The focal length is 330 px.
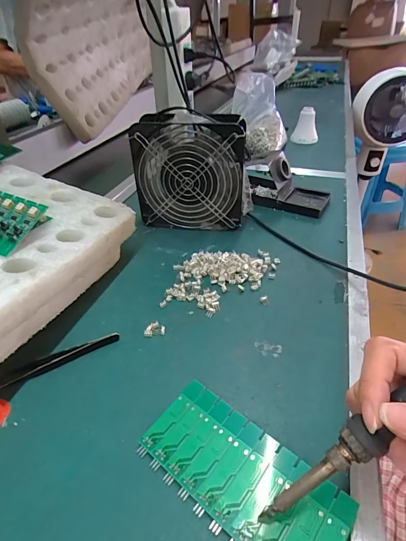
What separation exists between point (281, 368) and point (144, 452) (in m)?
0.136

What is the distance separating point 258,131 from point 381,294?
3.320 ft

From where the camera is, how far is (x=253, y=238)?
1.517ft

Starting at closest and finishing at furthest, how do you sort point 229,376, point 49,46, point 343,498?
point 343,498
point 229,376
point 49,46

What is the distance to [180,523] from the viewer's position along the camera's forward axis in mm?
210

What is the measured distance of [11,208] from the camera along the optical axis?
0.320m

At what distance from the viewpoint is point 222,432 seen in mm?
245

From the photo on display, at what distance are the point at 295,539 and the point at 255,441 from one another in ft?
0.190

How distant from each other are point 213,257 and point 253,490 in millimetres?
257

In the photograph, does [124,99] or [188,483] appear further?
[124,99]

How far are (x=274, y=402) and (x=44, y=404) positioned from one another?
0.192m

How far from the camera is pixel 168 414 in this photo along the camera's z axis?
26.0 centimetres

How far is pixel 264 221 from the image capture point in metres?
0.502

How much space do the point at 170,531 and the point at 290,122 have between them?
0.892m

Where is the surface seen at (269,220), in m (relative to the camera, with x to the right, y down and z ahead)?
(0.102, -0.077, 0.506)

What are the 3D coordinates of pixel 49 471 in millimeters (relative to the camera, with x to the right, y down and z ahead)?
(-110, 145, 237)

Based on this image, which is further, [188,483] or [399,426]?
[188,483]

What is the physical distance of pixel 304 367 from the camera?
300mm

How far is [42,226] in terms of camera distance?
1.131 ft

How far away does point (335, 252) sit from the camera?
43.5 centimetres

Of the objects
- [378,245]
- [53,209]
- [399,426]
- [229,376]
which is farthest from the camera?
[378,245]

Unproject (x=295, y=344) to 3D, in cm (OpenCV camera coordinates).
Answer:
(9.0, 7.2, 32.0)

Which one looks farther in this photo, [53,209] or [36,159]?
[36,159]
